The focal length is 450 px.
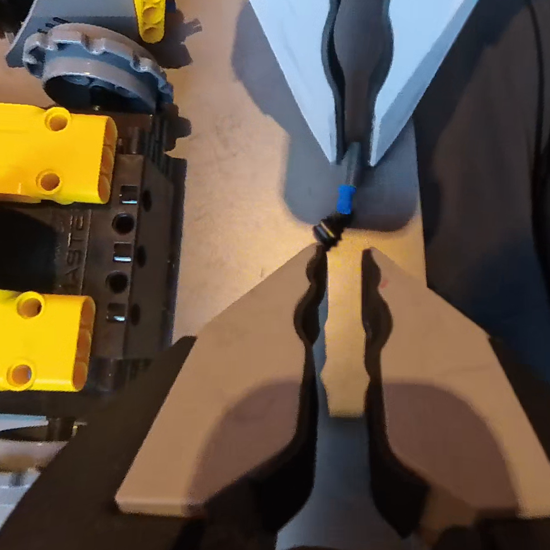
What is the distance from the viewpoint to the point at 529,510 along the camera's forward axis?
5.7 cm

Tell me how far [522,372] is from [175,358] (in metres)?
0.068

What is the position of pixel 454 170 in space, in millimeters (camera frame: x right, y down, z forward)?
(109, -61, 255)

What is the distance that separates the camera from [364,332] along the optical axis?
0.148 meters

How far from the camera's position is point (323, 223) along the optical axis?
151 millimetres

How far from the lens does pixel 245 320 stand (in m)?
0.101

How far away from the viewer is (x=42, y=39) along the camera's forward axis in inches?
5.32

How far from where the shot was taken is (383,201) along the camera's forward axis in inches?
6.14

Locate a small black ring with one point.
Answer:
(328,229)

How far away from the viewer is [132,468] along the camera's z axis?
72 mm

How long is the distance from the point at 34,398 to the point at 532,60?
0.962 ft

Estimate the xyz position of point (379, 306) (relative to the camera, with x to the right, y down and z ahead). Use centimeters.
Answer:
(2.6, 0.8, 10.2)

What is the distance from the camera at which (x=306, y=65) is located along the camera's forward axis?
0.415 feet
